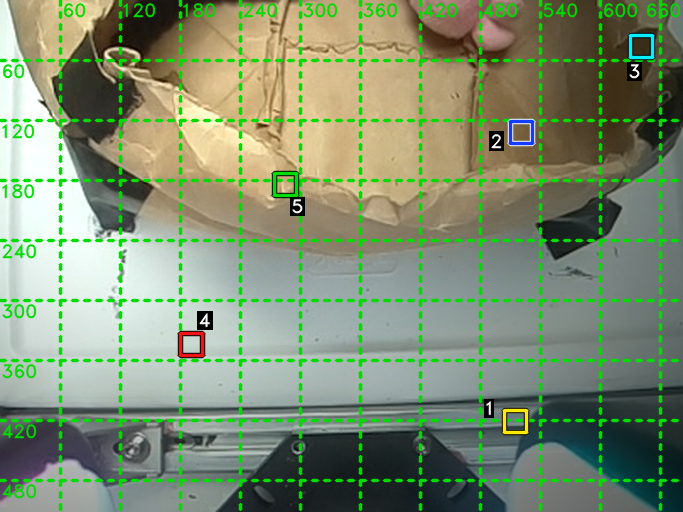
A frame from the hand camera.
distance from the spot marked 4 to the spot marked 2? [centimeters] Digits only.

20.4

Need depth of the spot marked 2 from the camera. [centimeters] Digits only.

29.6

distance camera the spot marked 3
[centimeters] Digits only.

21.1

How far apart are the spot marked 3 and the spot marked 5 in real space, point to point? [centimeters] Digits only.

15.0

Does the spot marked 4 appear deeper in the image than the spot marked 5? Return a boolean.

true

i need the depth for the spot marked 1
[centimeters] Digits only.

28.6

